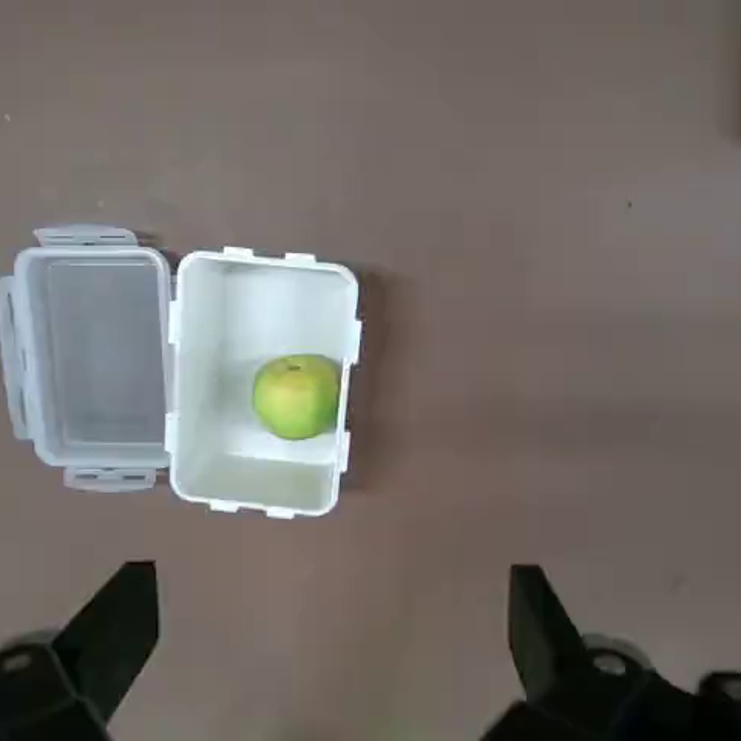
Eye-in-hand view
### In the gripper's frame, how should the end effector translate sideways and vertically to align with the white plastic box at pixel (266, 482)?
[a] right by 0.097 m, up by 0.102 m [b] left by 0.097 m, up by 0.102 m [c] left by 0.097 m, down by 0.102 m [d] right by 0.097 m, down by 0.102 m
[c]

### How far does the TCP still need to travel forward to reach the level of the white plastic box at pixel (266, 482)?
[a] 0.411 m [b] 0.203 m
[a]

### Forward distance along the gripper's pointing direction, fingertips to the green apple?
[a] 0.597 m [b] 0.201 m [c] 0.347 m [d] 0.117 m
[c]

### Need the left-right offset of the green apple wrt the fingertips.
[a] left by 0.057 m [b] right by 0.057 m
[a]

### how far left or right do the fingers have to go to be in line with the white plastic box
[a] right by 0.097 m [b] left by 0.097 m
[b]

